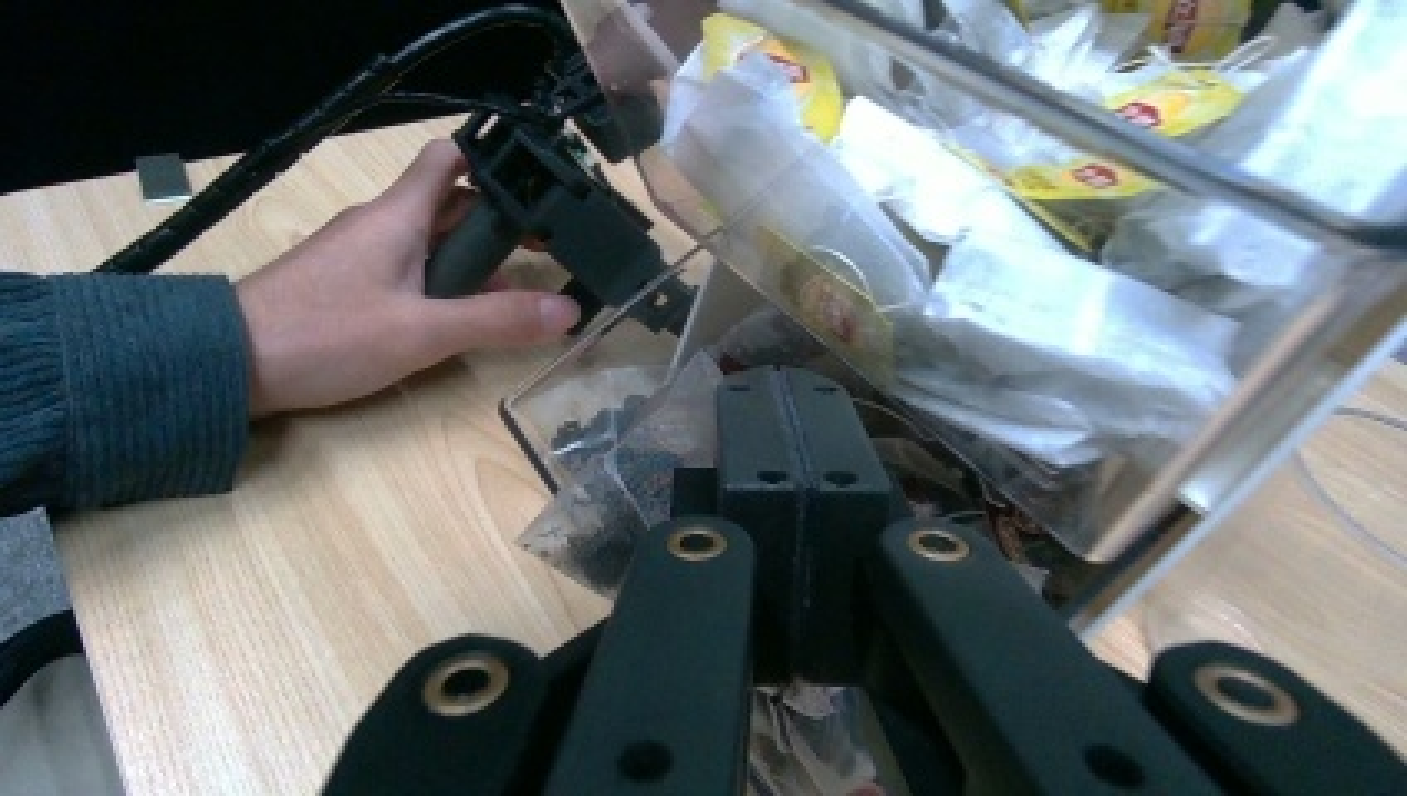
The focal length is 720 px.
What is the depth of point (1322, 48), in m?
0.079
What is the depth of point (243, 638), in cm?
21.6
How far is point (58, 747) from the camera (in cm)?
23.5
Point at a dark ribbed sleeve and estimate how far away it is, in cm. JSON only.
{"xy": [137, 336], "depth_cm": 21.9}
